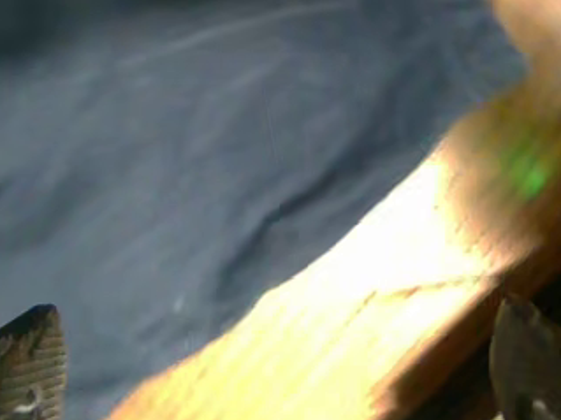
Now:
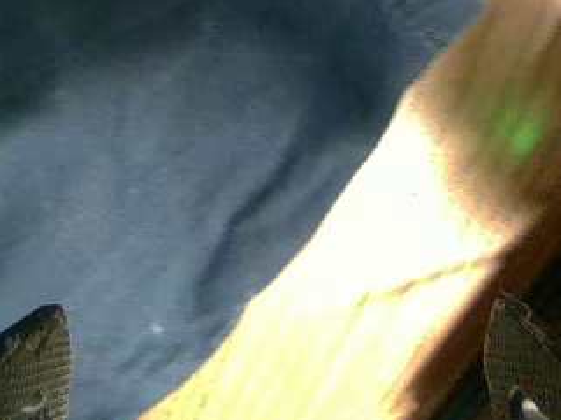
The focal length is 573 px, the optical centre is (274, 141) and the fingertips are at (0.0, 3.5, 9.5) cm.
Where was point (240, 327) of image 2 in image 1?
[252, 313]
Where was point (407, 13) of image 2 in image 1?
[463, 67]
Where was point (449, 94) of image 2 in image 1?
[484, 123]
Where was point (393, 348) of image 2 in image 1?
[387, 347]
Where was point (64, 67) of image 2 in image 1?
[151, 60]
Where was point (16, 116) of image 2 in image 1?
[98, 95]
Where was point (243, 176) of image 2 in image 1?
[286, 181]
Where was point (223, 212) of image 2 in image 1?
[261, 210]
